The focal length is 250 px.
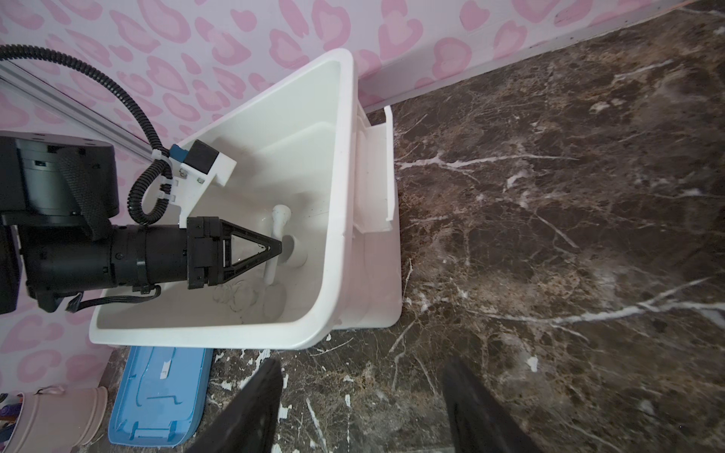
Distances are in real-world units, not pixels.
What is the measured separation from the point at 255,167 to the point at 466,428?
0.358 m

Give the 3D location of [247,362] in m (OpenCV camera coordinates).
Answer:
(-0.166, 0.186, 0.374)

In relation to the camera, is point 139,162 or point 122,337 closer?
point 122,337

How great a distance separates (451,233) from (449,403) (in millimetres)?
227

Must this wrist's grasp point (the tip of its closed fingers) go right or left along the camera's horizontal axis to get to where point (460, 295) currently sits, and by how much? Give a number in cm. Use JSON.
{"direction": "right", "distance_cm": 10.6}

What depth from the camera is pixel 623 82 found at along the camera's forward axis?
0.264 meters

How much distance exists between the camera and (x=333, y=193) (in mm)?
163

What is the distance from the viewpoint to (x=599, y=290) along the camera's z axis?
0.706ft

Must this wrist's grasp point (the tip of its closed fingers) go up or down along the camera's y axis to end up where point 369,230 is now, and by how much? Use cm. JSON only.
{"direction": "up", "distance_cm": 4.8}

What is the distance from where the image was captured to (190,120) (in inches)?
23.12

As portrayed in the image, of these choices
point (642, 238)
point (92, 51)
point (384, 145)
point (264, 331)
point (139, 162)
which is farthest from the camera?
point (139, 162)

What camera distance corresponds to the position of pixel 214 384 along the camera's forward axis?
390 millimetres

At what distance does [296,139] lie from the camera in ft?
1.009

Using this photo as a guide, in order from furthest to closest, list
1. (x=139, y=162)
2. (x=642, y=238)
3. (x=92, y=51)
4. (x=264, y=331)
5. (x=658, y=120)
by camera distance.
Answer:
(x=139, y=162), (x=92, y=51), (x=658, y=120), (x=642, y=238), (x=264, y=331)

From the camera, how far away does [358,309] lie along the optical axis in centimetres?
18.3

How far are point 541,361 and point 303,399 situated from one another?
25.8cm

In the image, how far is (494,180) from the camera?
11.51 inches

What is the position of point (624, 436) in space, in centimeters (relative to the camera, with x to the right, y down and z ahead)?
(18.9, 14.0, 18.1)

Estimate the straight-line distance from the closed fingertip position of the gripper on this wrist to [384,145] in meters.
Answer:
0.149

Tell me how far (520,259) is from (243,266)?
0.966 ft

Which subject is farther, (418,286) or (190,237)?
(418,286)

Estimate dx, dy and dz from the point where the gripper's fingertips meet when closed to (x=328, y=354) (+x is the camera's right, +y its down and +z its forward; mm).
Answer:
(-38, 97, 220)

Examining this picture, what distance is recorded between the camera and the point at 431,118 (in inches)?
14.63

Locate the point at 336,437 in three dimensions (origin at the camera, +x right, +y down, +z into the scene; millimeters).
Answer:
(-26, 213, 275)

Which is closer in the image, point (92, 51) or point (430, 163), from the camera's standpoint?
point (430, 163)

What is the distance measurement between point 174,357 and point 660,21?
0.795m

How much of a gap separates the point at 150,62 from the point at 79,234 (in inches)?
15.96
